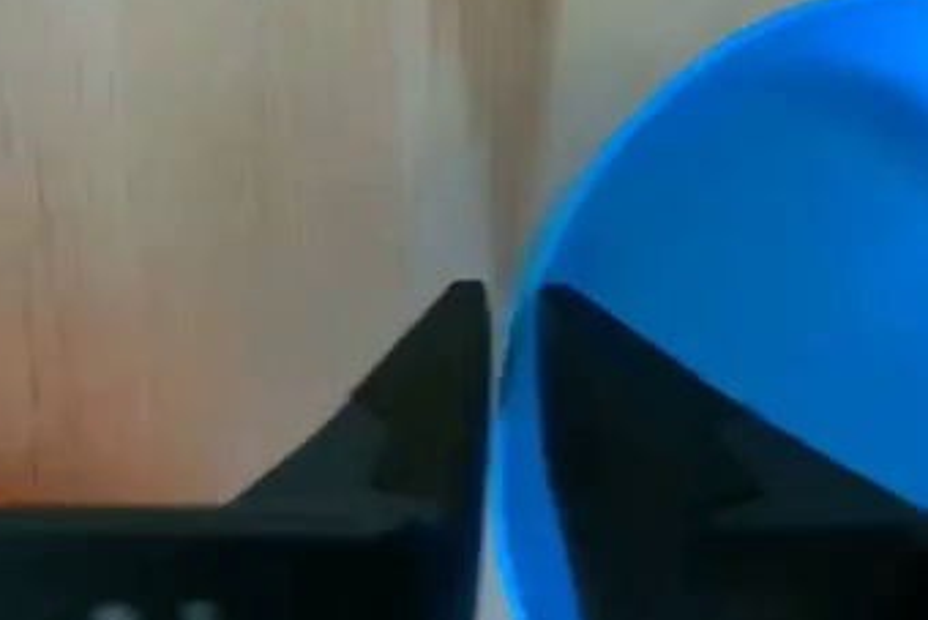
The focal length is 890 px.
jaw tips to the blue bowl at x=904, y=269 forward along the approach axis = 2.1 centimetres.
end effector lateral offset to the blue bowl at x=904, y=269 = Right 5.8 centimetres.
